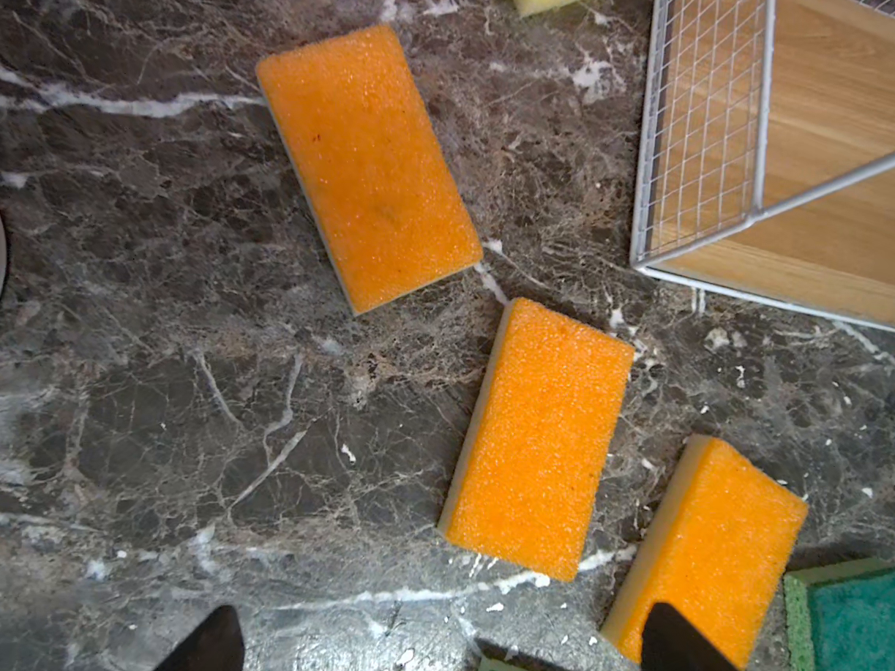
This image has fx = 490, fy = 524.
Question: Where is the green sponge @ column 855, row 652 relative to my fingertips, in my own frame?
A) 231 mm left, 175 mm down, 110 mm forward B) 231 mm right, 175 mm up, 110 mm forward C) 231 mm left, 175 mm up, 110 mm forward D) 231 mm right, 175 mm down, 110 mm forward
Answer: D

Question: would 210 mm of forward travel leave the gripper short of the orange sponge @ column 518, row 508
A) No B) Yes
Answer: A

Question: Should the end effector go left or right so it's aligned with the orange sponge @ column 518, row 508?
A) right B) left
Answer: A

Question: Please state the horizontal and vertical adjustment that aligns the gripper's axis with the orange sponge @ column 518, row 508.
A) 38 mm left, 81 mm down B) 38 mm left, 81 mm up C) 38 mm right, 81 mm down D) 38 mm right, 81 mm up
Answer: C

